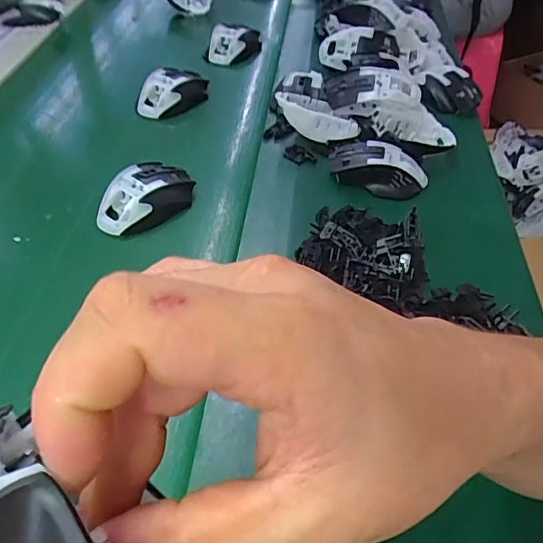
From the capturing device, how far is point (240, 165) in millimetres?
623

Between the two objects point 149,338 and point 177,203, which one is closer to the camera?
point 149,338

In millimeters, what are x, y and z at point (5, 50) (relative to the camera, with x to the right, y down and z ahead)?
(-416, -346, 808)

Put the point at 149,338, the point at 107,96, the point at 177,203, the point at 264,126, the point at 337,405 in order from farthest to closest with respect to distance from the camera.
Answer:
1. the point at 107,96
2. the point at 264,126
3. the point at 177,203
4. the point at 337,405
5. the point at 149,338

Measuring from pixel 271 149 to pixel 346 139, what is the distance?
0.09 meters

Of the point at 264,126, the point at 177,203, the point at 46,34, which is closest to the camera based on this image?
the point at 177,203

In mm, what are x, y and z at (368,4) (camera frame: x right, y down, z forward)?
(132, -365, 705)

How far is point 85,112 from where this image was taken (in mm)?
1004

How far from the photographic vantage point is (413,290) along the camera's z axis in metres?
0.47

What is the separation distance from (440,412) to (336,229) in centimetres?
38.2

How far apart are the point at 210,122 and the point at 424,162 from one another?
0.932 feet

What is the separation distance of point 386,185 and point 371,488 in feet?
1.56

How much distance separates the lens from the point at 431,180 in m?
0.60

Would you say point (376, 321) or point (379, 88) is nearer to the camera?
point (376, 321)

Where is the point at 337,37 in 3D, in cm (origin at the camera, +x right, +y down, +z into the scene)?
(9.2, -32.8, 72.5)

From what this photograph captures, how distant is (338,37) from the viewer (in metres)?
0.72

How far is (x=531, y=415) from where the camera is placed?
18.5 centimetres

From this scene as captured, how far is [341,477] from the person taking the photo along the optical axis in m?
0.14

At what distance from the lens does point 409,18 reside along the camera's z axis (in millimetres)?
744

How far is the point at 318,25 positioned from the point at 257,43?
10.1 cm

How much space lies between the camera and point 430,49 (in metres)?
0.76

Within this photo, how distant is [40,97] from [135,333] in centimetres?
95.6
